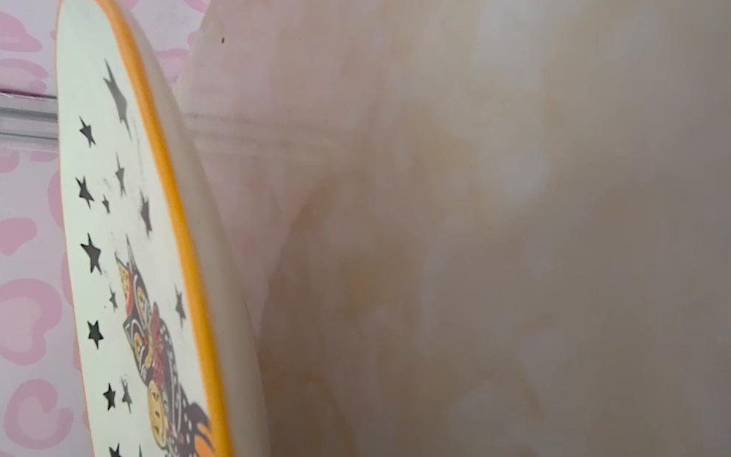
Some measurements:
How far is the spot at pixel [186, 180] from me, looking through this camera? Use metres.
0.069 m.
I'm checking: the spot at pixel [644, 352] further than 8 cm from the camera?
No.
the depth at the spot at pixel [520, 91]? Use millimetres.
77 mm.
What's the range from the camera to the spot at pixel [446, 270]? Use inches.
3.4 in.
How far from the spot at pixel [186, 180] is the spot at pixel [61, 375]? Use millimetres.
445 mm.
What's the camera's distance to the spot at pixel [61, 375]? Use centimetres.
40.6 cm.
